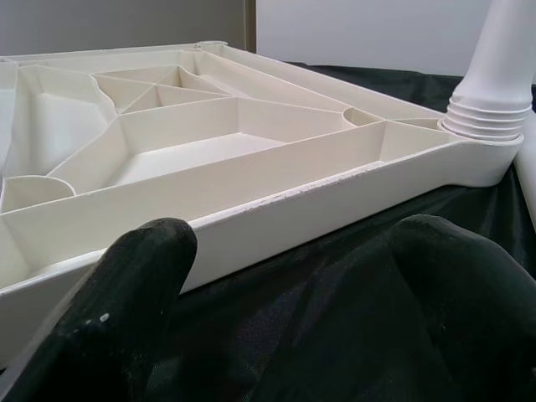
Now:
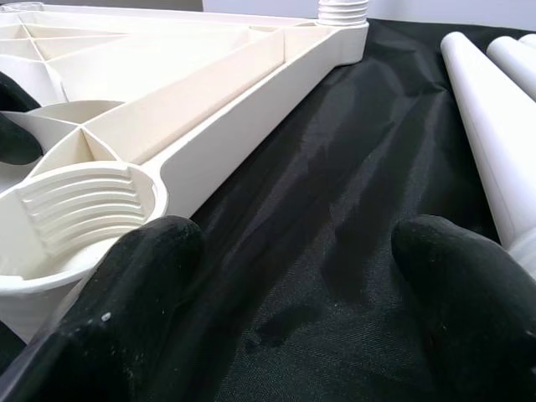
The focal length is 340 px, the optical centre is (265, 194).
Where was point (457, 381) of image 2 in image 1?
on the gripper
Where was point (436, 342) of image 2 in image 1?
on the gripper
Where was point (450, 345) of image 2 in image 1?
on the gripper
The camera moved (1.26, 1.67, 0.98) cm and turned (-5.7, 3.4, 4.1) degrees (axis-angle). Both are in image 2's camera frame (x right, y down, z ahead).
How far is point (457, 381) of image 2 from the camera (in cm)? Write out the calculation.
Match in image 1: it moves with the camera, so can't triangulate
Depth ≈ 7.0 cm
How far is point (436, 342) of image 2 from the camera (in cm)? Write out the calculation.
Match in image 1: it moves with the camera, so can't triangulate
Depth ≈ 7.9 cm
